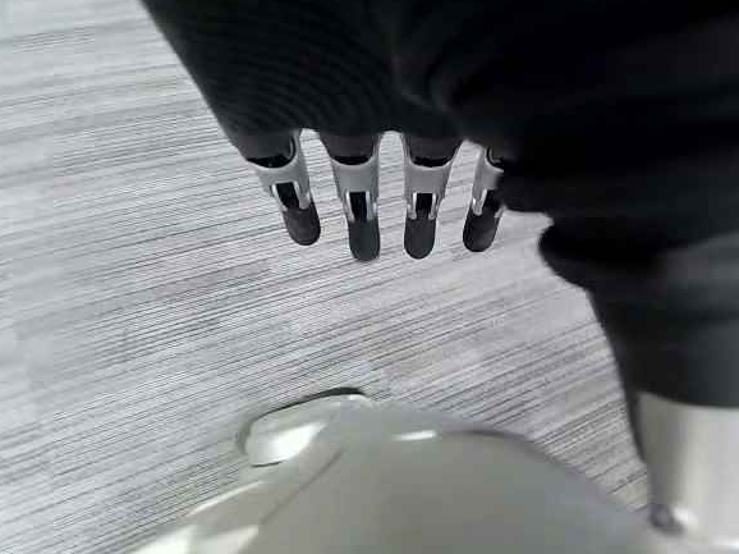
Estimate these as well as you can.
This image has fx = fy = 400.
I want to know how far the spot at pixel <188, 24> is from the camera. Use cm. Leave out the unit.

7

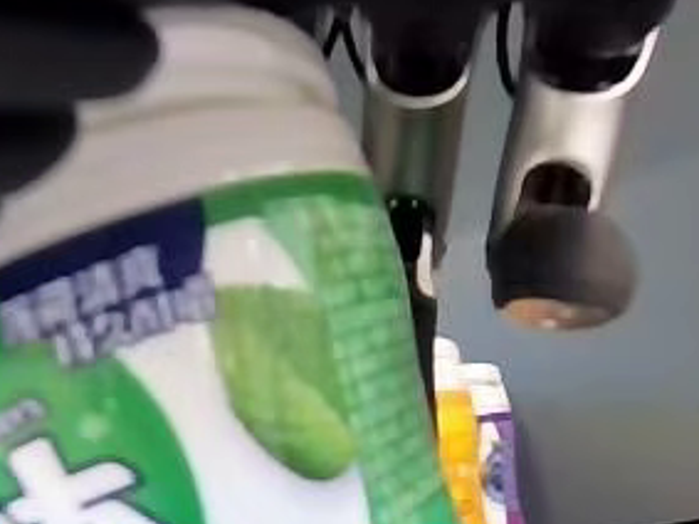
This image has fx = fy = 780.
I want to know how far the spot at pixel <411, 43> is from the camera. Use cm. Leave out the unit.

12

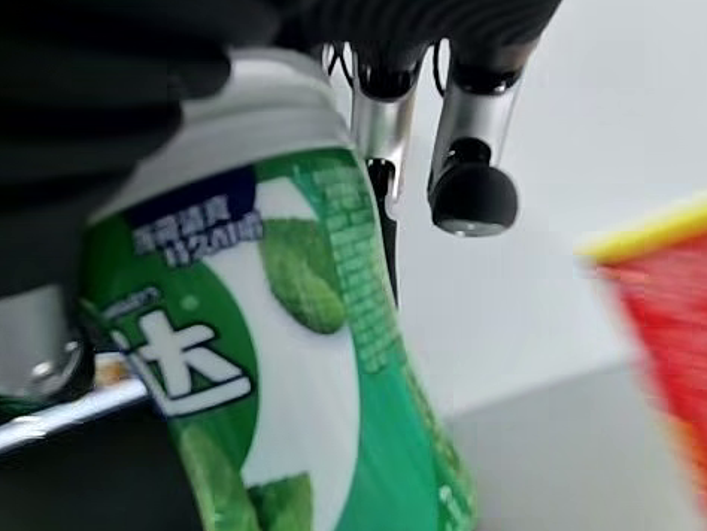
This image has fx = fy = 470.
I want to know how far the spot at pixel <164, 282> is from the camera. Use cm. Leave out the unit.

7

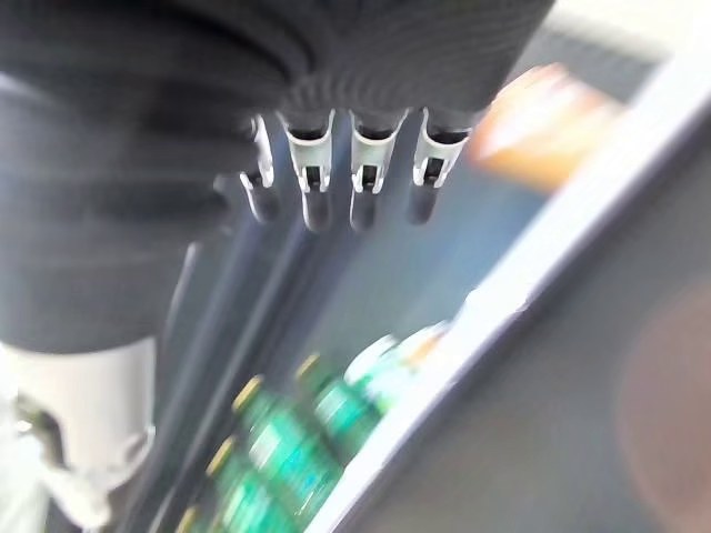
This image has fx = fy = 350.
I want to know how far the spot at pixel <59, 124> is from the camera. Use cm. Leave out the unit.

5

